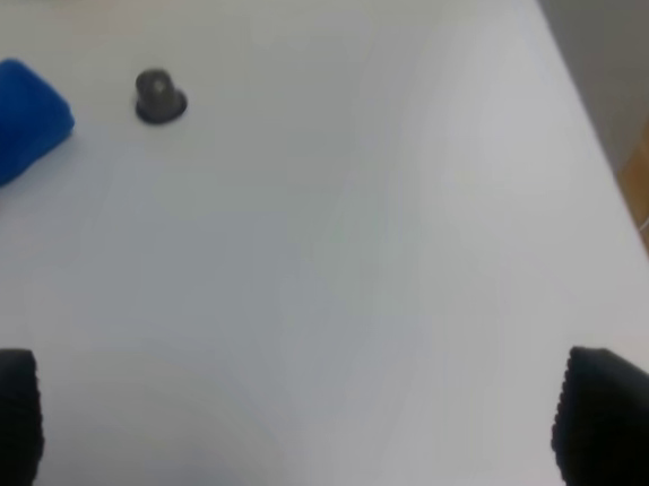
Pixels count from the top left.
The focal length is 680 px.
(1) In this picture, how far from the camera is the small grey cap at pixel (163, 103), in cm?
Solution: 45.1 centimeters
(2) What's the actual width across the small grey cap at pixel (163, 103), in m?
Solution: 0.033 meters
